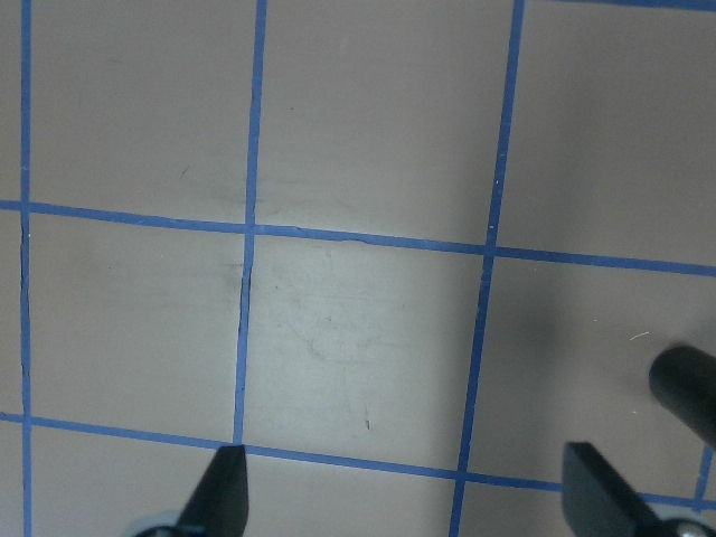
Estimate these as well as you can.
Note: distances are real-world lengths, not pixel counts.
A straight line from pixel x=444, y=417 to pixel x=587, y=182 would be 27.3 cm long.
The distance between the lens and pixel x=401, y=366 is 53.2 cm.
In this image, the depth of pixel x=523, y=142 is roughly 49.1 cm.
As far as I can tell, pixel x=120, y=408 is 56.4 cm from the camera.
